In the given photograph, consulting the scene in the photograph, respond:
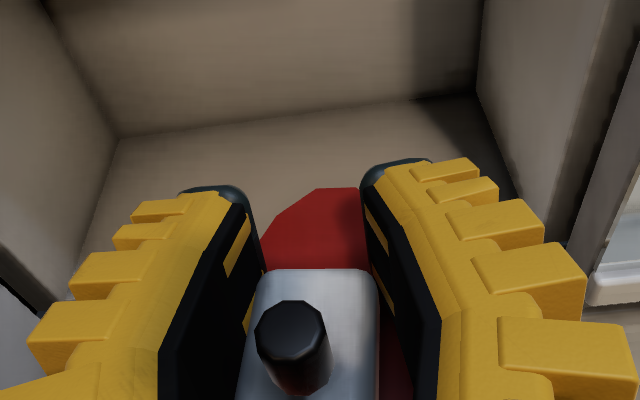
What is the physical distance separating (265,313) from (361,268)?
4.8cm

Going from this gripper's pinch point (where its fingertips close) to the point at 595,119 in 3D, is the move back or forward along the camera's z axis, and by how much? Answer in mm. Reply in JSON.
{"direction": "forward", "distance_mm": 18}

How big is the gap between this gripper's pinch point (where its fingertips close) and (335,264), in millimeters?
22

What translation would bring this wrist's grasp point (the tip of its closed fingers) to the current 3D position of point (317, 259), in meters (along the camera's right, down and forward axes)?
(0.001, 0.004, 0.023)

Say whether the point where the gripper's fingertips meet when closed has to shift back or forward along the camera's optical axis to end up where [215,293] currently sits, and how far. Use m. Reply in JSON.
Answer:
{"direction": "back", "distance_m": 0.021}

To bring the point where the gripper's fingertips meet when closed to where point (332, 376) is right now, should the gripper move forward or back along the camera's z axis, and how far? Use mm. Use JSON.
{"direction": "back", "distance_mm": 18}

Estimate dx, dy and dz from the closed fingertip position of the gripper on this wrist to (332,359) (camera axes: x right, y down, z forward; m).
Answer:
(0.004, 0.018, -0.020)

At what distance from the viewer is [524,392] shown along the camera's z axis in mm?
62

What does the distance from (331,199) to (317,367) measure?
70 mm

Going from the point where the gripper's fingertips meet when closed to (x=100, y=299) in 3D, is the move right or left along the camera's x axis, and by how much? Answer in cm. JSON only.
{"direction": "left", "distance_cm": 3.9}

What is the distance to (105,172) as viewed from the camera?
233 millimetres

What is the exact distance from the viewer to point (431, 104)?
235mm

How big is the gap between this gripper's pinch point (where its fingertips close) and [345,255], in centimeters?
2.4

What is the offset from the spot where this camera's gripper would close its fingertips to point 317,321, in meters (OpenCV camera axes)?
(0.001, 0.009, -0.027)

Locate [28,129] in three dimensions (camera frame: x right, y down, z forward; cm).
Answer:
(-10.4, -2.5, 18.2)

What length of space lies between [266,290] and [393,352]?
0.03 meters

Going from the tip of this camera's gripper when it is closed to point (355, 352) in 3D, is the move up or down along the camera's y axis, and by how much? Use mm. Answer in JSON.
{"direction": "down", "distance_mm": 18}

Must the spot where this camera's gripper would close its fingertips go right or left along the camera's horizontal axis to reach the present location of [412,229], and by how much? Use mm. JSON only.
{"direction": "right", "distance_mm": 19}

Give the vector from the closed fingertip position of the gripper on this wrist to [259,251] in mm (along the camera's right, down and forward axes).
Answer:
(-13, 0, 6)

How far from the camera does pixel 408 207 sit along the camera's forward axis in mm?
99
